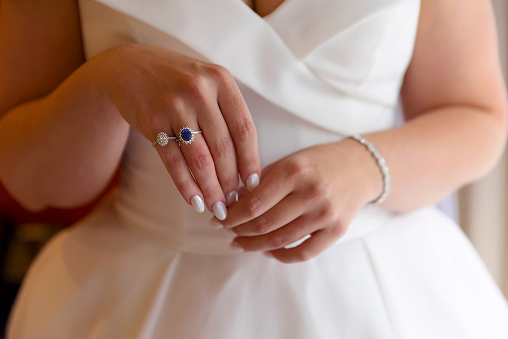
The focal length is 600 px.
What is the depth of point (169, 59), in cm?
42.6
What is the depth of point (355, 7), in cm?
49.2
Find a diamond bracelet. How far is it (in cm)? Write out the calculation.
Location: (379, 164)
Opposite edges: (358, 134), (386, 195)
Span in the image = sqrt((386 - 358)^2 + (195 - 134)^2) = 67 px
Real span ≈ 5.6 cm
Depth = focal length * real span / span in the image = 600 * 5.6 / 67 = 50.1 cm
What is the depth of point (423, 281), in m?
0.527
